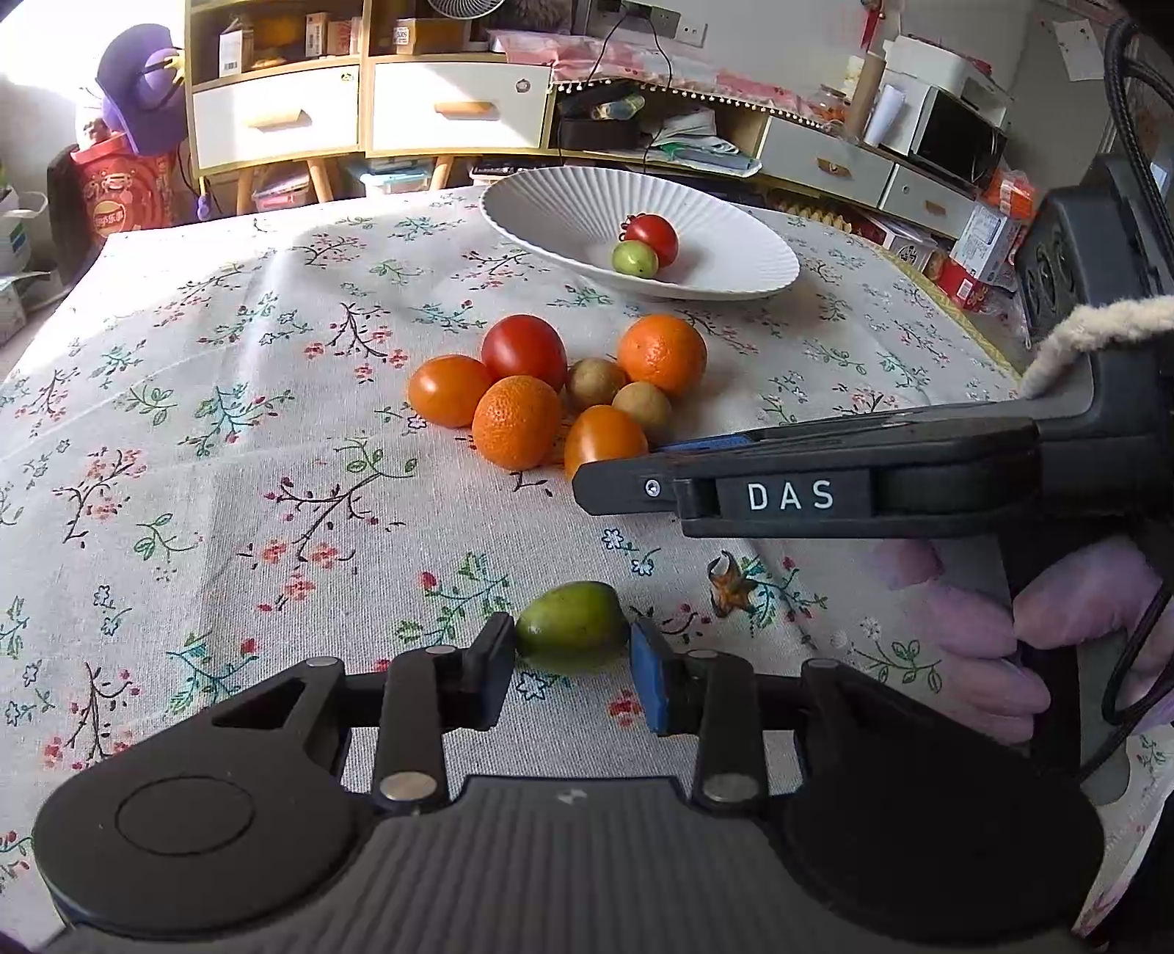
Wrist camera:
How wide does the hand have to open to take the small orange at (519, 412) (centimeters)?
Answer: about 2.9 centimeters
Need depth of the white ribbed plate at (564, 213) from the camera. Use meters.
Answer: about 0.333 meters
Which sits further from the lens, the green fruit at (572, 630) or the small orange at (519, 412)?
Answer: the small orange
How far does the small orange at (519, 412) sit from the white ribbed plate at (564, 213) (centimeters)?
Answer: about 22.2 centimeters
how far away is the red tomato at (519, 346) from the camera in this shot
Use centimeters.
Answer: about 20.7 centimeters
